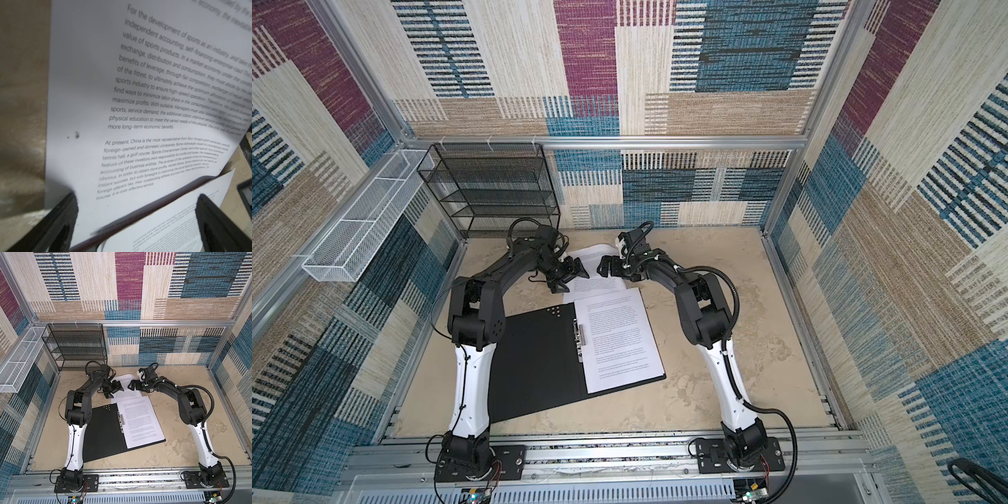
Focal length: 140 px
For a straight-on approach to the red cover located at (145, 212), what lateral and vertical repositioning does the gripper need first?
0.006 meters to the right, 0.046 meters down.

How far forward, along the gripper's axis, is the red cover located at (145, 212) from the tips of the jaws?
0.024 meters.

